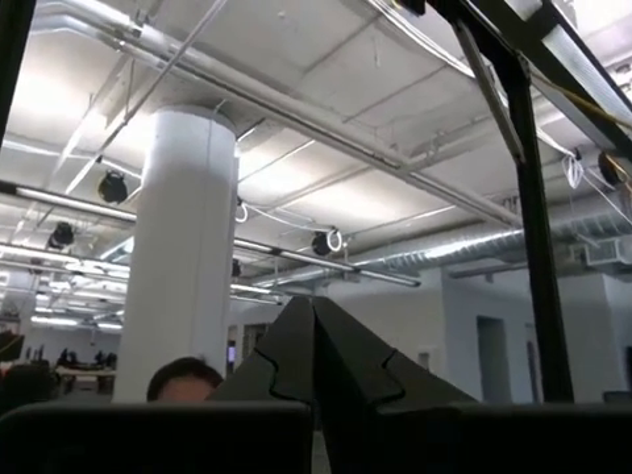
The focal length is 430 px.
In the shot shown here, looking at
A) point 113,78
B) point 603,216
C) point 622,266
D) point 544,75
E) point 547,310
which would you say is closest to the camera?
point 547,310

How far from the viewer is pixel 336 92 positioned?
9.914 ft

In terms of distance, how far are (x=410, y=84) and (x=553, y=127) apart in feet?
4.01

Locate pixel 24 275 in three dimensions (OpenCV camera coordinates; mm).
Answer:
(-3733, 497, 5131)

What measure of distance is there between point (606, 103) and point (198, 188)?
2.32 m

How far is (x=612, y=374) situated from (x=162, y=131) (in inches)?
212.36

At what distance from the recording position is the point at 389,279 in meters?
5.74

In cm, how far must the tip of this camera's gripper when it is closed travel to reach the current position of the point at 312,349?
3.2

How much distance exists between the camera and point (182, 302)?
275.6cm

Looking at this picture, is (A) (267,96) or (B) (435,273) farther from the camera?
(B) (435,273)

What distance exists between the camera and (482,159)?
3.78 m

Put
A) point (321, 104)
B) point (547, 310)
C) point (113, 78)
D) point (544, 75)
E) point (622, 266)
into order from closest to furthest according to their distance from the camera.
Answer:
1. point (547, 310)
2. point (544, 75)
3. point (113, 78)
4. point (321, 104)
5. point (622, 266)

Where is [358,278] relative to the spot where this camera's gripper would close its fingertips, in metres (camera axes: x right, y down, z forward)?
(0.574, 0.556, 5.914)

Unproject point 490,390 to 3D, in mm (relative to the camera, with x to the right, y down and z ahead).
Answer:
(2181, 1934, 5578)

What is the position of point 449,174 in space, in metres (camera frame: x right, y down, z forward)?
(1.193, -0.565, 3.991)

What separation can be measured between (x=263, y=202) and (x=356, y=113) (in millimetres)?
1689

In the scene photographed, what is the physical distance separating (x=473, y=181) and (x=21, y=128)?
3.92m

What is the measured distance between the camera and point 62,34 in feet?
7.92

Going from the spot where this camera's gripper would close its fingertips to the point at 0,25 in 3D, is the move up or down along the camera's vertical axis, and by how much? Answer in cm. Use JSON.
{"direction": "up", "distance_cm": 16.2}

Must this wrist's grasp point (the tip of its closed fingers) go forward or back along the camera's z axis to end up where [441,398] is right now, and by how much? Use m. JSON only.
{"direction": "back", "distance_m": 0.048}

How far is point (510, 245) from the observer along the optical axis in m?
4.82

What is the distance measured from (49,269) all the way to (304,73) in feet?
13.96

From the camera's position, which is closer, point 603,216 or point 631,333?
point 603,216

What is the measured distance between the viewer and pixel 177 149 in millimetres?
3040

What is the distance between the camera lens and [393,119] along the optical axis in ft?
10.88

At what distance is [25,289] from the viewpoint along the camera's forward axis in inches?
200.20

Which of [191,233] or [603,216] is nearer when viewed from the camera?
[191,233]
